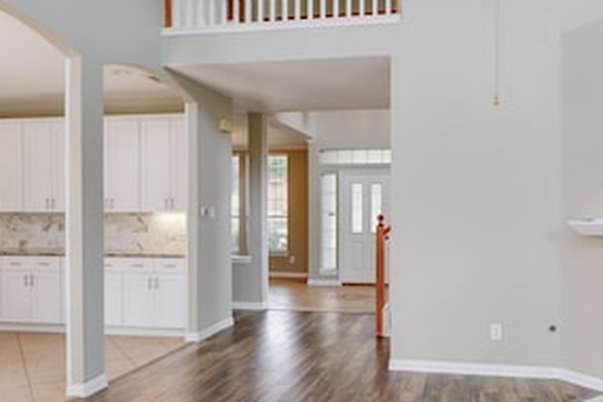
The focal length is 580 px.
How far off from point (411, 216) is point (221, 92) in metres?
2.78

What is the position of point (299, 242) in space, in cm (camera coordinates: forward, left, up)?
(1123, -3, -80)

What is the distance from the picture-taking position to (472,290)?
14.7ft

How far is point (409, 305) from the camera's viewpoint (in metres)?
4.63

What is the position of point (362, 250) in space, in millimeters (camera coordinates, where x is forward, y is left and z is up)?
(10518, -1176, -911)

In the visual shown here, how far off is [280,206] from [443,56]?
7.22 metres

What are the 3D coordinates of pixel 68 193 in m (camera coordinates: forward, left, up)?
(4.34, 1.59, 0.05)

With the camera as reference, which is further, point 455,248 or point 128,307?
point 128,307

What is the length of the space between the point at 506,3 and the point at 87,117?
10.6 ft

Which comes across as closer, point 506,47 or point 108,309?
point 506,47

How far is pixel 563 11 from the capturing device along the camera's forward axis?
14.0ft

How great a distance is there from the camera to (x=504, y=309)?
4391 mm

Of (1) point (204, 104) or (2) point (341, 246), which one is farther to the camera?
(2) point (341, 246)

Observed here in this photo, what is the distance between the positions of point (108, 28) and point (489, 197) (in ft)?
10.4

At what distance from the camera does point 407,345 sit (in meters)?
4.64

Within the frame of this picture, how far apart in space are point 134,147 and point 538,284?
14.2ft

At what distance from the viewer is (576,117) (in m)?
4.12

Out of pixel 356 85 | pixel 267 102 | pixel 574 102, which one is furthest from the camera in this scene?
pixel 267 102

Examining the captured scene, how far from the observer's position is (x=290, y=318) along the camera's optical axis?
7099 millimetres

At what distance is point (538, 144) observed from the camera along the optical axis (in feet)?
14.1

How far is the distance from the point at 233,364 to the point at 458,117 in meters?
2.79

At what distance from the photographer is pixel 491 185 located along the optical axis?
4.41m

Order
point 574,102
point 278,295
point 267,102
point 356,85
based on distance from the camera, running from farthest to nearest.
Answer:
point 278,295 > point 267,102 > point 356,85 > point 574,102
